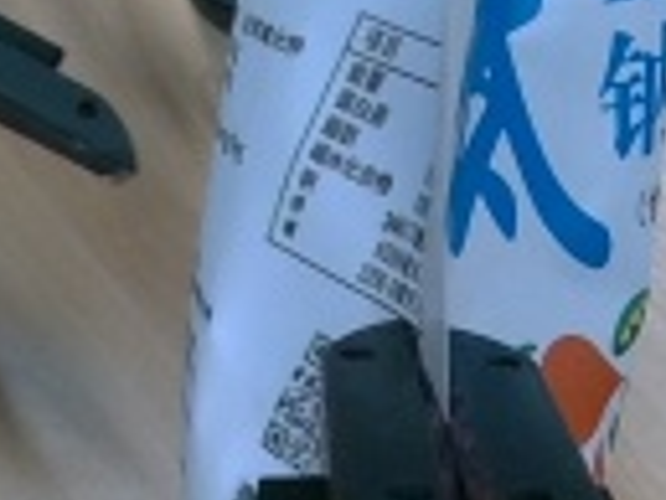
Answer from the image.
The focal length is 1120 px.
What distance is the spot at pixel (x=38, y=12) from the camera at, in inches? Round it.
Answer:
About 11 in.
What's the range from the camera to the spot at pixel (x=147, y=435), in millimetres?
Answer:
About 251 mm.
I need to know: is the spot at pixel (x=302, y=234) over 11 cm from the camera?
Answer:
Yes.
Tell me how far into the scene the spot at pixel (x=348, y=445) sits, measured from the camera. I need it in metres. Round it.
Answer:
About 0.09 m.
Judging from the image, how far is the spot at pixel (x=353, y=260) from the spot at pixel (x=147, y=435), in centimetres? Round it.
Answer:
About 14 cm.
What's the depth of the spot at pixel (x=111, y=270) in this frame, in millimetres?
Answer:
About 258 mm.
